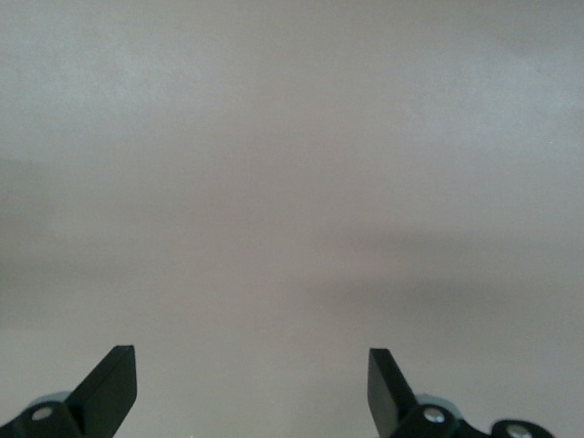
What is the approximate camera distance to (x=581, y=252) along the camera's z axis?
1.964ft

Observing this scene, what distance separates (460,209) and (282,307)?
297 millimetres

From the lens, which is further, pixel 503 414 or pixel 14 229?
pixel 503 414

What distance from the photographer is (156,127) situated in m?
0.536

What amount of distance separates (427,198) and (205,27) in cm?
38.6

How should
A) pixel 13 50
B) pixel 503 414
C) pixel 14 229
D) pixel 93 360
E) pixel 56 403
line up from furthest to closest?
pixel 503 414
pixel 93 360
pixel 14 229
pixel 13 50
pixel 56 403

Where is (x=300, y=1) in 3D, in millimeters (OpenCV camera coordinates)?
(11, -288, 517)

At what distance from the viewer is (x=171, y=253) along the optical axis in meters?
0.568

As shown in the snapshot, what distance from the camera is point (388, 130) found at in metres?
0.553

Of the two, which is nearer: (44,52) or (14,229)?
(44,52)

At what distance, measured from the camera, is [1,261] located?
55.7 cm

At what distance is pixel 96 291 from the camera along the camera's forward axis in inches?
22.52

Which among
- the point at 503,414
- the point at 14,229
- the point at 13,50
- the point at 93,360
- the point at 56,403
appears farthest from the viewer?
the point at 503,414

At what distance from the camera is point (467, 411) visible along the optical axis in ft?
2.079

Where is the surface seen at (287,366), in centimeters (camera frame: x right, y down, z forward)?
(-0.7, 22.6, 60.7)

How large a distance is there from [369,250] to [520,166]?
0.247 metres

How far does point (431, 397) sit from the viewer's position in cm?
62.5

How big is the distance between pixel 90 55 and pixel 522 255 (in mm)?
674

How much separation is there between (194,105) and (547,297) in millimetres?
594

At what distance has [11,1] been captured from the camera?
49.8cm

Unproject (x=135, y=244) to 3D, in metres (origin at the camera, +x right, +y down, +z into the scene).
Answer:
(-0.225, 0.036, 0.563)

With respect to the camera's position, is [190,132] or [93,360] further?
[93,360]

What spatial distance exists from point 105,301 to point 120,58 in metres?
0.343
